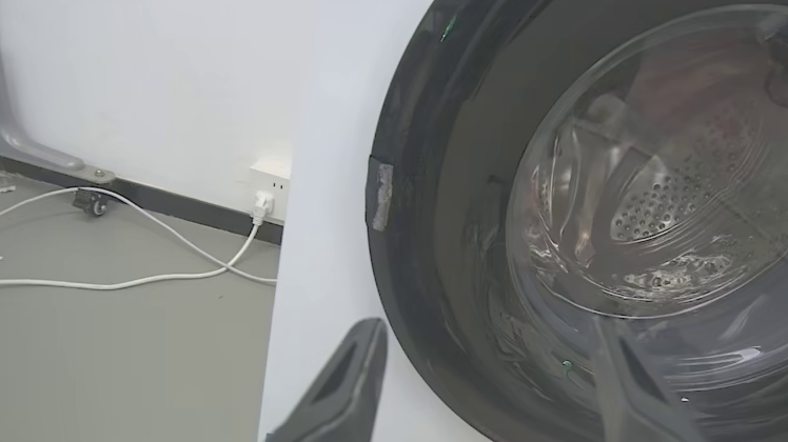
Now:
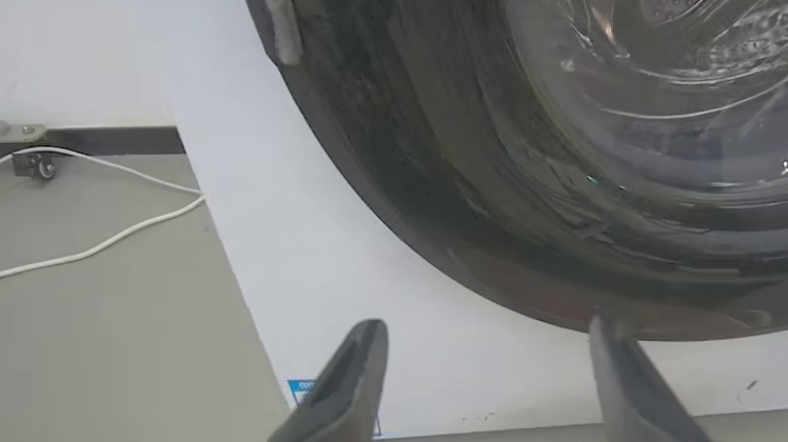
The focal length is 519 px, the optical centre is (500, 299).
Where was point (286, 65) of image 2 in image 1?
[373, 229]
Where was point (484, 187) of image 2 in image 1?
[464, 325]
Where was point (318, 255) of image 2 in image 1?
[334, 340]
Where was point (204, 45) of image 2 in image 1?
[320, 197]
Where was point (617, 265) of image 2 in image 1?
[543, 403]
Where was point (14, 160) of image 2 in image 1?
[77, 193]
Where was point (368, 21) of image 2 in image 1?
[424, 215]
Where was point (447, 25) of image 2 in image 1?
[468, 228]
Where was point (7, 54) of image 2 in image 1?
[113, 113]
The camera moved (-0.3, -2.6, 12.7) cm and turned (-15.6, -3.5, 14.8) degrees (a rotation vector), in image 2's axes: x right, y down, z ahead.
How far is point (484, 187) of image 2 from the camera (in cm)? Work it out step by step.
Match in image 1: (464, 325)
Lens distortion: small
Corrected for the turn = (464, 325) rotated by (15.6, 3.5, -14.8) degrees = (485, 188)
Shift in x = 485 − 484 = 1 px, too small to triangulate
Depth ≈ 27.6 cm
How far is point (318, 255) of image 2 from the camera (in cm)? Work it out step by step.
Match in image 1: (334, 340)
Lens distortion: small
Corrected for the turn = (334, 340) rotated by (15.6, 3.5, -14.8) degrees = (365, 236)
Shift in x = 365 − 318 = 47 px
Pixels from centre = 365 − 500 = -135 px
Depth = (focal length × move right − pixels from centre × move ahead) / shift = (519 × (-0.3) − (-135) × 12.7) / 47 = (-155.7 − (-1714.5)) / 47 = 1558.8 / 47 = 33.2 cm
